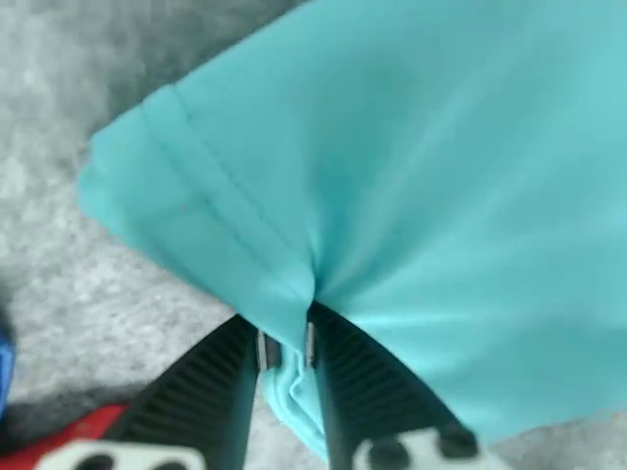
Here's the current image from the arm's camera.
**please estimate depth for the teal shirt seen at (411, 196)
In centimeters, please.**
9.8 centimeters

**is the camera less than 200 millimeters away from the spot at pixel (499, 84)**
yes

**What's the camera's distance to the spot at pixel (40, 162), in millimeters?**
85 millimeters

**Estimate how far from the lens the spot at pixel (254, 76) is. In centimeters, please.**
7.9 centimeters

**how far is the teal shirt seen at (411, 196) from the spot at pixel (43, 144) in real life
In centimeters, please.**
7.5 centimeters

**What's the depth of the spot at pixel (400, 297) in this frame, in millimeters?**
115 millimeters

